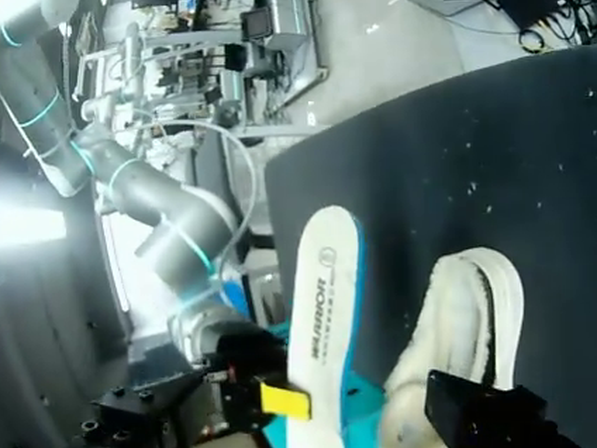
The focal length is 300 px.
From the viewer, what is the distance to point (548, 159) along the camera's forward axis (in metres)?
0.158

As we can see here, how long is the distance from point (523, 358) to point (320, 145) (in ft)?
1.312

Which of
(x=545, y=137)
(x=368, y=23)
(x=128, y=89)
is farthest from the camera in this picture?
(x=128, y=89)

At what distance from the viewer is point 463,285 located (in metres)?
0.239

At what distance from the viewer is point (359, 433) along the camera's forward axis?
355 mm

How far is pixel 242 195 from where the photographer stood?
4.259ft

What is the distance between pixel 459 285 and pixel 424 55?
112.3cm

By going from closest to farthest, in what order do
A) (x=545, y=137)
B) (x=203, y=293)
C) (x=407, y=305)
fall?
(x=545, y=137) → (x=407, y=305) → (x=203, y=293)

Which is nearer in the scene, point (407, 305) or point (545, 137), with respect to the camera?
point (545, 137)

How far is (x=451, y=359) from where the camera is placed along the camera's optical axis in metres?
0.252

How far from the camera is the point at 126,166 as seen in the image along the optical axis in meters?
0.458

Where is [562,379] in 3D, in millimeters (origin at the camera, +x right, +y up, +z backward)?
(214, -115, -144)

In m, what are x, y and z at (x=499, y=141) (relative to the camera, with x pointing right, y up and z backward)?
(0.158, 0.075, -0.196)

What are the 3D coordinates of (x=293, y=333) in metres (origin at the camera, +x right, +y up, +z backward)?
(-0.004, -0.076, -0.199)

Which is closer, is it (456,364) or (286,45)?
(456,364)

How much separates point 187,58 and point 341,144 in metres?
3.804

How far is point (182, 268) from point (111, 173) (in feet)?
0.832

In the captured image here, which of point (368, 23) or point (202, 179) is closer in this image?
point (368, 23)

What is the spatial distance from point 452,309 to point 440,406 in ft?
0.640

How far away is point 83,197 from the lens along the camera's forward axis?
4272 millimetres

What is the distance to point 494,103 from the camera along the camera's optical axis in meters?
0.191

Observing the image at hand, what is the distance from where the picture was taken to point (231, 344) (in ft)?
0.846
